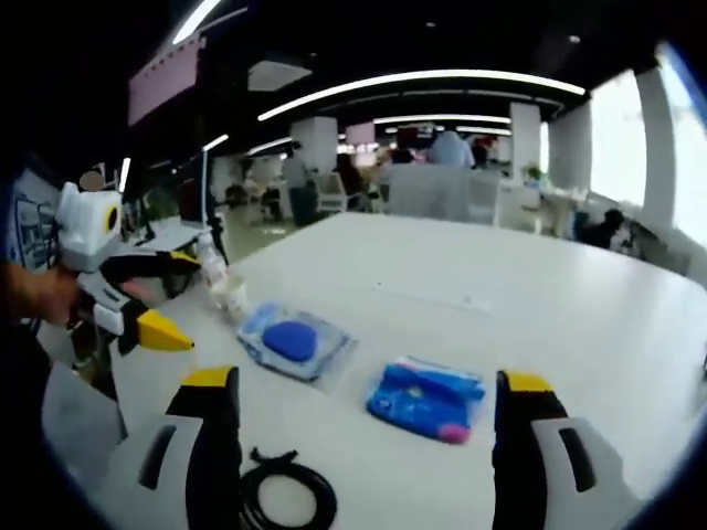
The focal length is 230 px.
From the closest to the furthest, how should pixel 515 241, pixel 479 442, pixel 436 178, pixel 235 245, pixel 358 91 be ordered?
pixel 479 442 < pixel 515 241 < pixel 436 178 < pixel 235 245 < pixel 358 91

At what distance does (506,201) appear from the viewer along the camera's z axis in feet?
7.642

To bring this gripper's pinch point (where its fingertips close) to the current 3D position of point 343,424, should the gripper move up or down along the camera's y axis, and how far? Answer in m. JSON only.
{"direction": "down", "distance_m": 0.133}

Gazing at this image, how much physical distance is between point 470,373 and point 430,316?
0.145 metres

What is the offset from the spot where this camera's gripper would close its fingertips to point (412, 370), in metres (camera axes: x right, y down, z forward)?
(0.049, 0.071, 0.140)

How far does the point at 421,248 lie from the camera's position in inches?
27.43

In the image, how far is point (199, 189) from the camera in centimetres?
55.2

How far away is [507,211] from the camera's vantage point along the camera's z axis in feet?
7.772

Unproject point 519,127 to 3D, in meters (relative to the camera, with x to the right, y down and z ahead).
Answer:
(3.486, -3.169, 3.655)

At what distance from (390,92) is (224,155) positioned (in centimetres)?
436.1

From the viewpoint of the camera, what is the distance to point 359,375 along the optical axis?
308 millimetres

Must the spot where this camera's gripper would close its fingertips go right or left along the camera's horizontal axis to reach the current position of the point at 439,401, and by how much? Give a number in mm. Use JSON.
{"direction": "right", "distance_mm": 79}

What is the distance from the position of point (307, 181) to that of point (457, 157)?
2.132 meters

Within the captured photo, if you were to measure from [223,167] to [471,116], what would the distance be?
629.6 cm

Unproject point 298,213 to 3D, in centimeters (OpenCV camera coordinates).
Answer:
(-101.7, -86.6, 350.1)

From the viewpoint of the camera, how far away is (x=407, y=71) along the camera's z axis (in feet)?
9.196

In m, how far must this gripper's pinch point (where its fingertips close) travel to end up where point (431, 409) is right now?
0.165

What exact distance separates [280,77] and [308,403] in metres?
3.784

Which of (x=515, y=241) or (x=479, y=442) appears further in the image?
(x=515, y=241)

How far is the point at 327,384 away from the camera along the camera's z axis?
0.295m

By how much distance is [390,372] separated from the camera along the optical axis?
26.3 centimetres

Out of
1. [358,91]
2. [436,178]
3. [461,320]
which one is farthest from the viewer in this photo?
[358,91]

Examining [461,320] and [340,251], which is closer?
[461,320]

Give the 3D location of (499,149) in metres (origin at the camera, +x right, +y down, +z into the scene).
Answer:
(3.250, -2.858, 4.384)

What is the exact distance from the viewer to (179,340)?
131 mm

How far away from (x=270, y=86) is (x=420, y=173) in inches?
128.65

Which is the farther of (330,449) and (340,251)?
(340,251)
